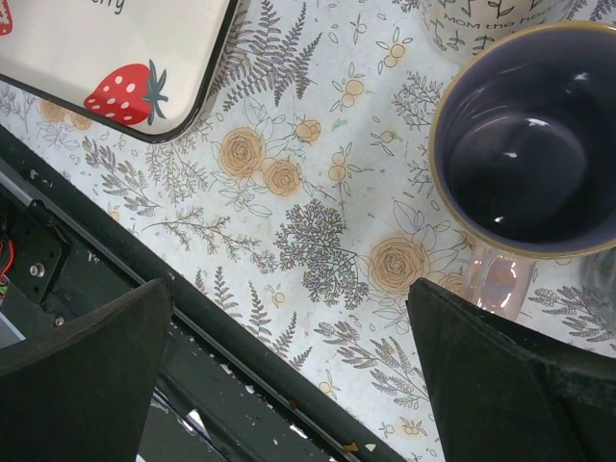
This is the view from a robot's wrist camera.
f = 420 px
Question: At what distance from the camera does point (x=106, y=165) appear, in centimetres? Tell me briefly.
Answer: About 37.1cm from the camera.

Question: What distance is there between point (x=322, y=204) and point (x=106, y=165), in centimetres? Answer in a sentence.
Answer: It comes to 21.0cm.

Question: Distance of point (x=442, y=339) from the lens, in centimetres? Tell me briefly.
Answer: About 11.7cm.

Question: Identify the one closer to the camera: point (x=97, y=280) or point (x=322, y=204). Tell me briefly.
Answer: Point (x=322, y=204), by the look of it.

